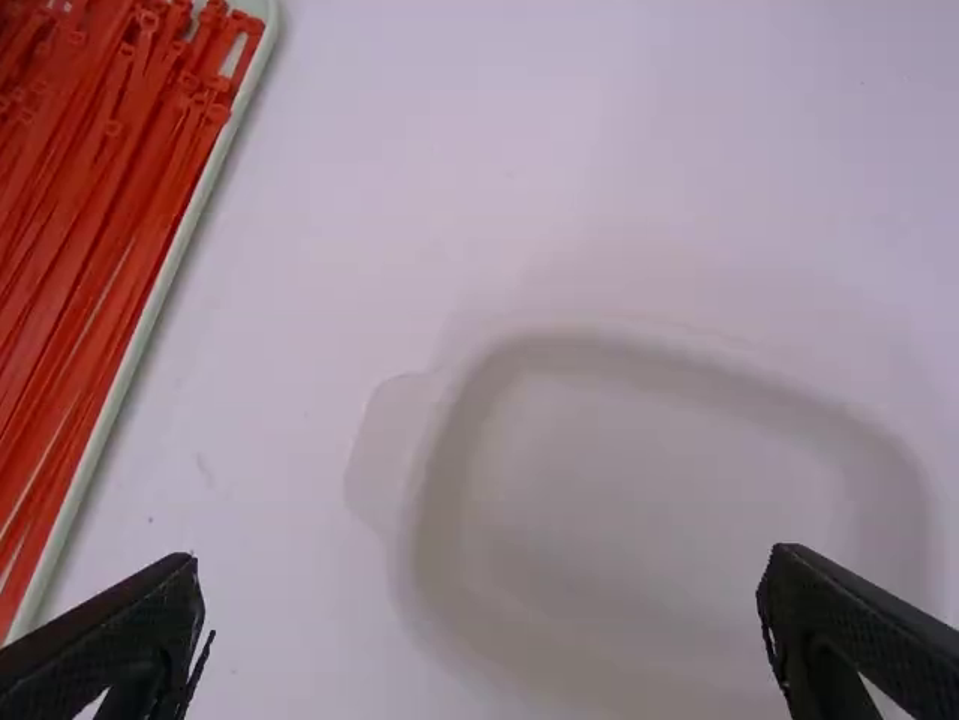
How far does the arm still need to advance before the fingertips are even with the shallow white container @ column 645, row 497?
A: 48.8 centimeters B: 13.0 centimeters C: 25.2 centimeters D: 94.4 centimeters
B
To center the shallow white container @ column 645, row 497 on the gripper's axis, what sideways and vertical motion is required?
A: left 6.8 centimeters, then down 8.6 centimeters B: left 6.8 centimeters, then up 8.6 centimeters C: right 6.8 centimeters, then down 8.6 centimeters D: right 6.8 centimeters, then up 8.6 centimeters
C
